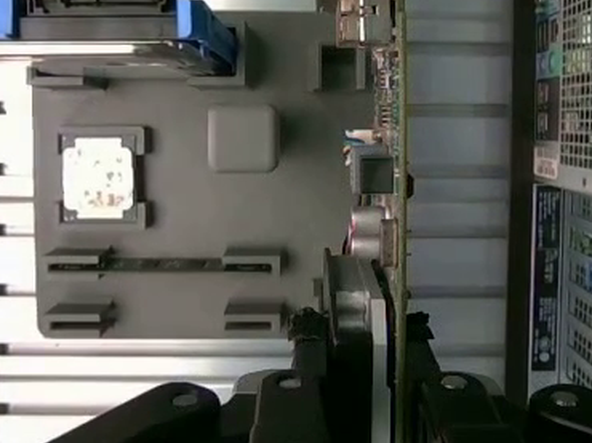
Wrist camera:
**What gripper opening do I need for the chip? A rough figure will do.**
4 centimetres

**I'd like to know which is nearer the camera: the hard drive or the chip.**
The hard drive

